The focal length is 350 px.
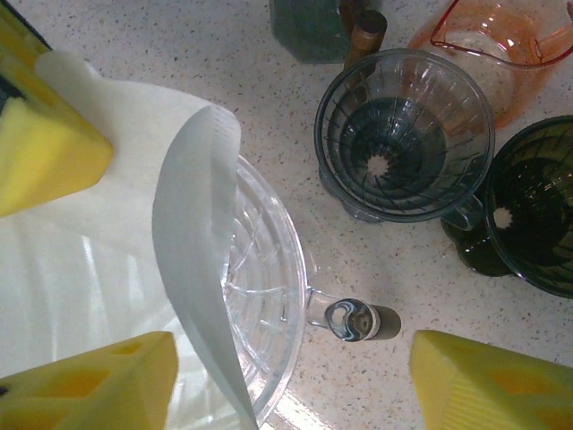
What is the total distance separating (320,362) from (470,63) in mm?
273

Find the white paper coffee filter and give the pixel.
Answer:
[188, 234]

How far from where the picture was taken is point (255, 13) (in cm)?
30.6

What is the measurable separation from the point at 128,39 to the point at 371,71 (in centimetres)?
22.7

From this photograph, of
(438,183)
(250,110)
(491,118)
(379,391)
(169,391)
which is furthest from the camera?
(250,110)

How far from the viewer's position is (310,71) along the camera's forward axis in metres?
0.30

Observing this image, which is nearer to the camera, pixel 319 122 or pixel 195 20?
pixel 319 122

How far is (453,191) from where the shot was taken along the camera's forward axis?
0.688ft

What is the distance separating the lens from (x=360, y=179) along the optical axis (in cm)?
24.7

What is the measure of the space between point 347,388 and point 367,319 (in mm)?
130

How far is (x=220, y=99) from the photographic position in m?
0.30

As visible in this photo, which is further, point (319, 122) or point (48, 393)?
point (319, 122)

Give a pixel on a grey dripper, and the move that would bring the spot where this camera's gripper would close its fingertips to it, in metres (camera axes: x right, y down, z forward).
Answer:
(403, 133), offset (0.084, -0.097, 0.165)

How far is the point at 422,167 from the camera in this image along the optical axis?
0.25m

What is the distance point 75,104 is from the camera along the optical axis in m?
0.10

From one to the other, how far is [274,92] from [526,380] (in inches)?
10.83

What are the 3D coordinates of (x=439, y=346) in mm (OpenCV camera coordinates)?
(34, 29, 79)

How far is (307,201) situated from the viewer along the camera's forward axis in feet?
0.95

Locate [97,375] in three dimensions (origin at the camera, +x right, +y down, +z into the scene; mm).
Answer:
(-39, 32, 71)
